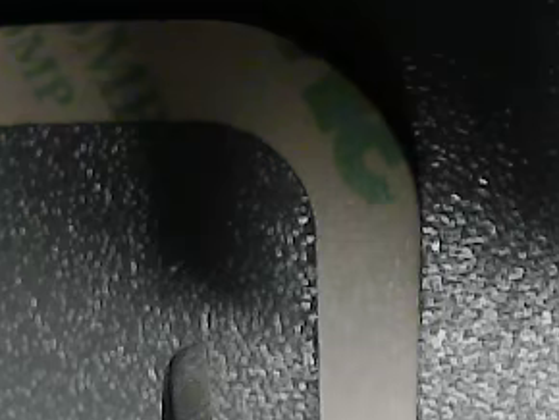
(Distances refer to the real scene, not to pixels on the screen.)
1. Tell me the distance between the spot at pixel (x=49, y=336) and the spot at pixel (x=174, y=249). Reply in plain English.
That's roughly 0.020 meters.
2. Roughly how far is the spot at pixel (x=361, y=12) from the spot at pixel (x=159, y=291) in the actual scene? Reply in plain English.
Approximately 0.039 meters.
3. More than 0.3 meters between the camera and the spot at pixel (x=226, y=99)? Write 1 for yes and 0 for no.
0
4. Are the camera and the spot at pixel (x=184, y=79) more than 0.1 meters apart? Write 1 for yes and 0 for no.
1
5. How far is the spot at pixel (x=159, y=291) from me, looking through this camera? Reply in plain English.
0.150 meters.
